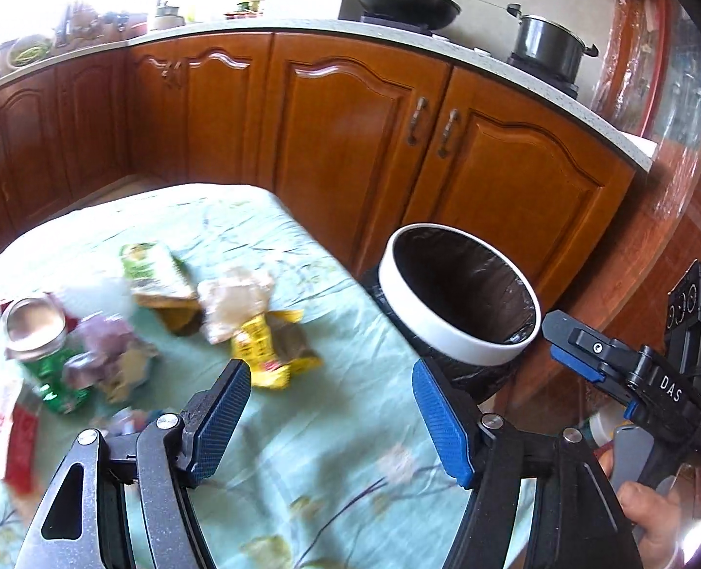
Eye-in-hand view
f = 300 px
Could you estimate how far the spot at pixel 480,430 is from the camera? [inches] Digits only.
2.9
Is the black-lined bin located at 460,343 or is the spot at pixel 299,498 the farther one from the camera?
black-lined bin located at 460,343
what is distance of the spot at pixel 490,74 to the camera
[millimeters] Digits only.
432
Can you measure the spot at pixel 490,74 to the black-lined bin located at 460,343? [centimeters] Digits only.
52.5
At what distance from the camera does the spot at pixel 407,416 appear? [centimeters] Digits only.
20.8
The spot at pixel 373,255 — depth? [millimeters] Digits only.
812
